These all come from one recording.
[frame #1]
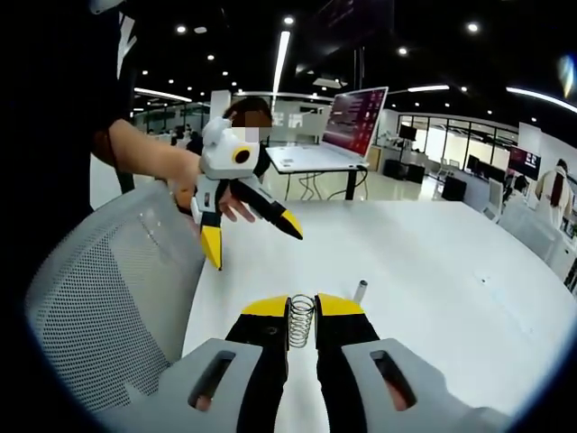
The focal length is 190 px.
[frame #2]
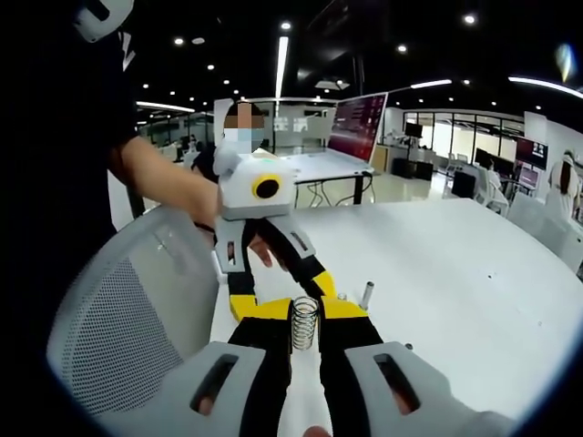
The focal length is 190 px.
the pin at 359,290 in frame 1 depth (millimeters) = 227
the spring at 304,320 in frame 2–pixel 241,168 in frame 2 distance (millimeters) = 136
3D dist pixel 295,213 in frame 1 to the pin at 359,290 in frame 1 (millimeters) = 344
